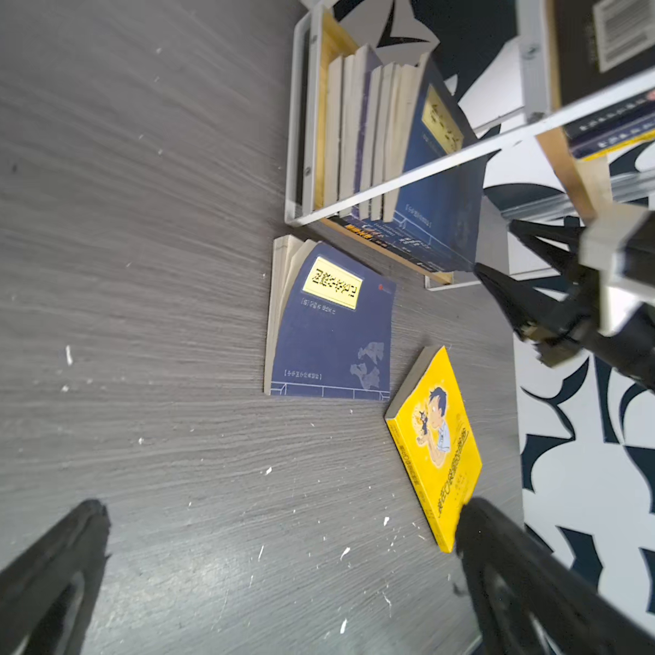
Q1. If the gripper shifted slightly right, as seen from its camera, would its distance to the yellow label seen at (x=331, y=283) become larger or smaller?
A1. smaller

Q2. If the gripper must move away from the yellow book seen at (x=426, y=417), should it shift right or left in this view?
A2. left

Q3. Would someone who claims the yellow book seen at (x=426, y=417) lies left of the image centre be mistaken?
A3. yes

